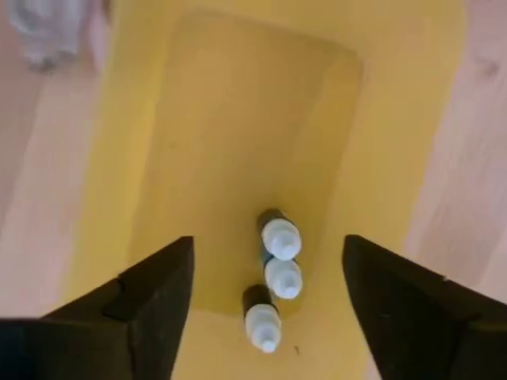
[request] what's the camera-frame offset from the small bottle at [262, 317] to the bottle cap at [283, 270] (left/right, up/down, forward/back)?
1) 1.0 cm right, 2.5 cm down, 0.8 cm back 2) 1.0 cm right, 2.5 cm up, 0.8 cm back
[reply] 2
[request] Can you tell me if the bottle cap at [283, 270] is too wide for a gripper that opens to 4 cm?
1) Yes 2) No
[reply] 2
